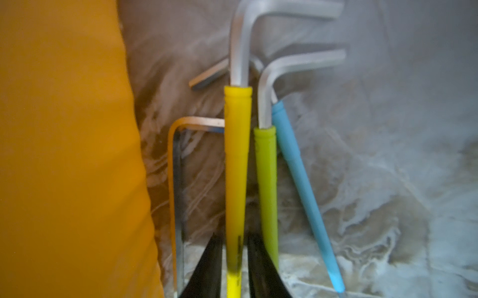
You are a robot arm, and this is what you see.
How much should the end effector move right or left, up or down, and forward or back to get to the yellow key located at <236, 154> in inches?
0.0 inches to the left / 2.3 inches up / 0.3 inches back.
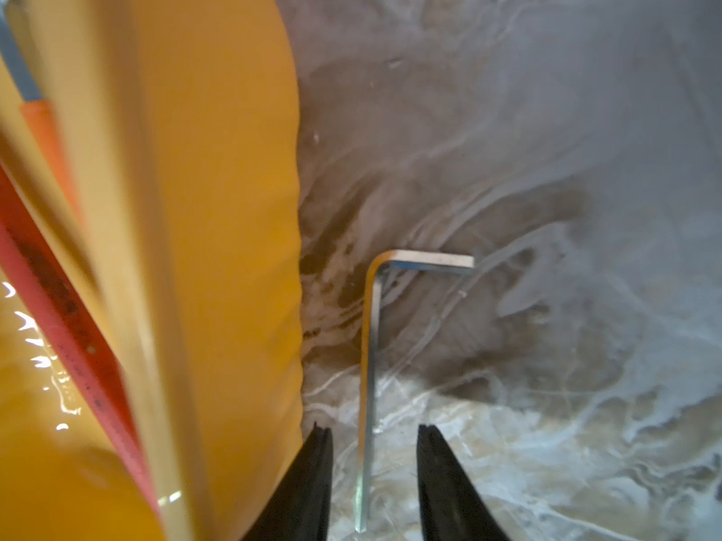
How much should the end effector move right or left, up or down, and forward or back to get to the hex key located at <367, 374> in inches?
0.2 inches to the left / 0.2 inches up / 0.9 inches forward.
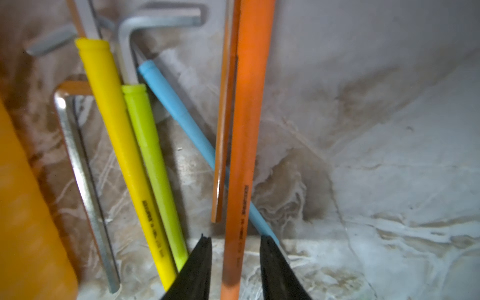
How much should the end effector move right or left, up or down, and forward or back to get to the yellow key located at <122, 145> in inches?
1.9 inches to the left / 2.3 inches up / 0.0 inches forward.
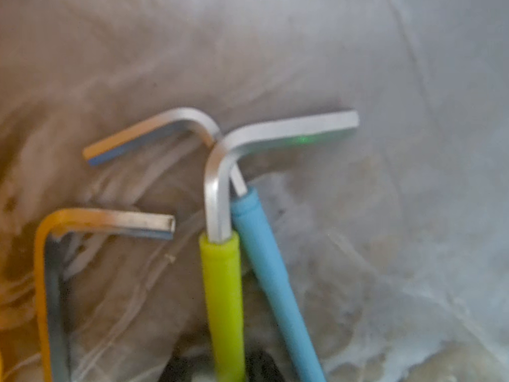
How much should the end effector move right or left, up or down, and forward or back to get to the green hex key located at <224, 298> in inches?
0.0 inches to the left / 1.3 inches up / 0.2 inches back.
